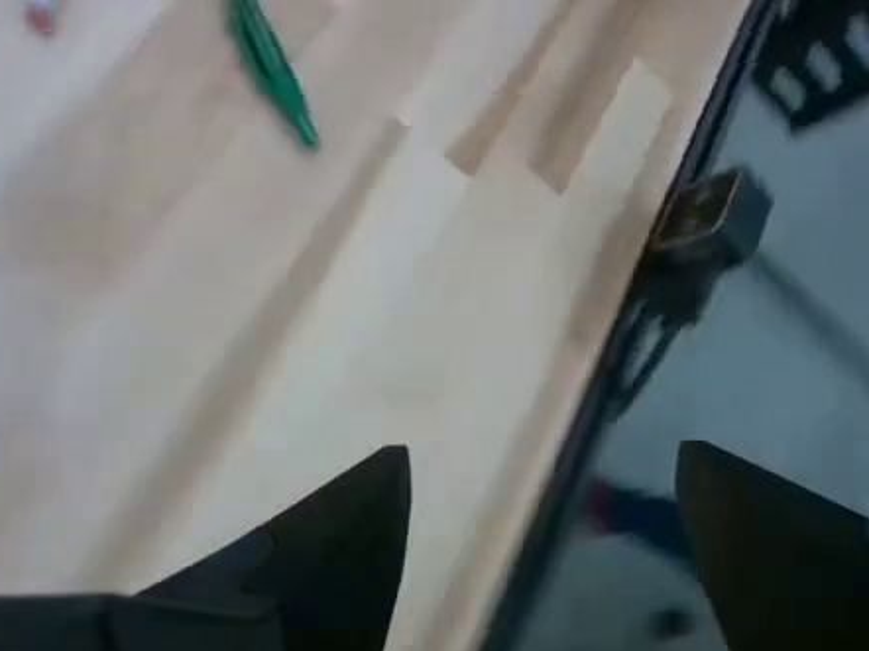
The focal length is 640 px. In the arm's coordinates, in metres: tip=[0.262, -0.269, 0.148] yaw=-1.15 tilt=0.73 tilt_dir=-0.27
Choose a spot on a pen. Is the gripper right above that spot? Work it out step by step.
Pen: pixel (272, 71)
Spot straight below the gripper: (311, 480)
Offset right in the picture ~ -0.025 m
Offset up in the picture ~ 0.160 m
Picture right, in the arm's axes = (cos(yaw), sin(yaw)) = (cos(-1.15), sin(-1.15)) = (0.408, -0.913)
Picture up, in the arm's axes = (-sin(yaw), cos(yaw)) = (0.913, 0.408)
Move = offset right * picture right + offset up * picture up = -0.025 * (0.408, -0.913) + 0.160 * (0.913, 0.408) = (0.136, 0.088) m
New position = tip + move = (0.262, -0.269) + (0.136, 0.088) = (0.398, -0.181) m
Distance to move = sqrt(0.136**2 + 0.088**2) = 0.162 m
Lined up (within 0.02 m)? 0.162 >= 0.02, so no
